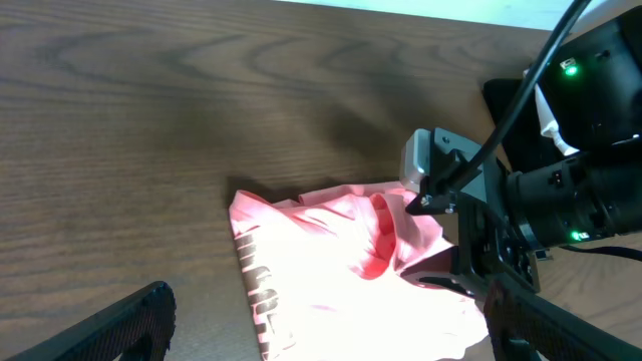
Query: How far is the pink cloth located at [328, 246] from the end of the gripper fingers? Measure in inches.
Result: 9.5
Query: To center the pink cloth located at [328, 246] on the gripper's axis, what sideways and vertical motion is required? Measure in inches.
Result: 0.2 to the right, 5.3 down
